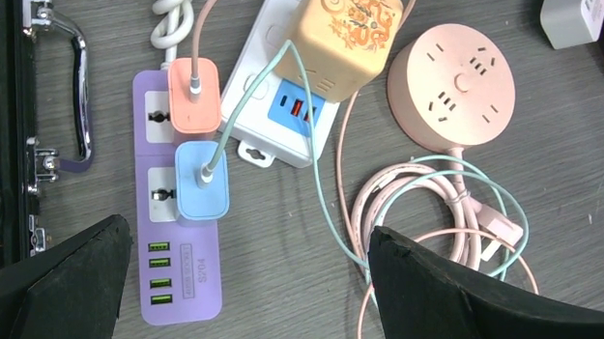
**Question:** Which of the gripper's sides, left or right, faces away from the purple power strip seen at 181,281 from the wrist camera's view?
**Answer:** right

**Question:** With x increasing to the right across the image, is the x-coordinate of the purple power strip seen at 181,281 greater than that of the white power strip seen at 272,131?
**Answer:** no

